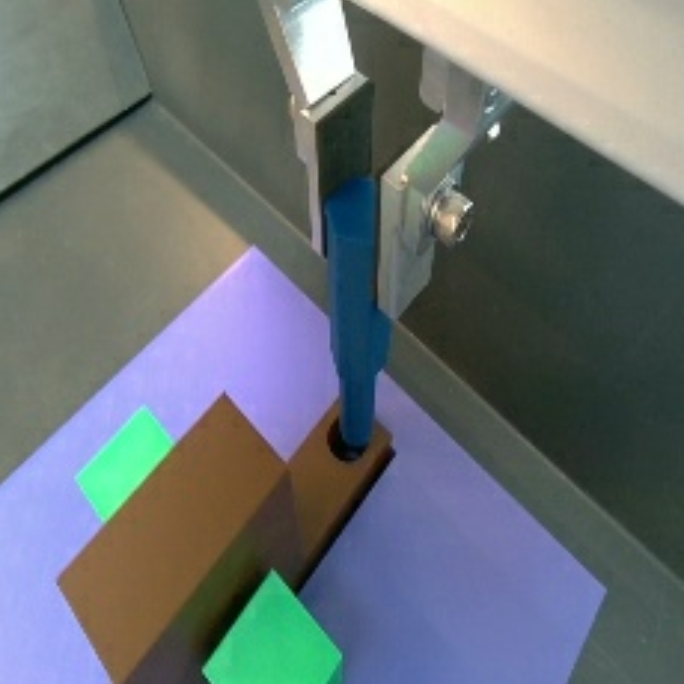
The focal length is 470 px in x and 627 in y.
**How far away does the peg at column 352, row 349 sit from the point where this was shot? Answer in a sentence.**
The peg at column 352, row 349 sits about 16 centimetres away.

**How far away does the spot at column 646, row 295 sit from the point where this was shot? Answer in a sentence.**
The spot at column 646, row 295 sits about 22 centimetres away.

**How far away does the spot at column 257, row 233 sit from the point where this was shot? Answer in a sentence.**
The spot at column 257, row 233 sits about 37 centimetres away.

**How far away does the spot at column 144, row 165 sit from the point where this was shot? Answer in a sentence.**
The spot at column 144, row 165 sits about 40 centimetres away.

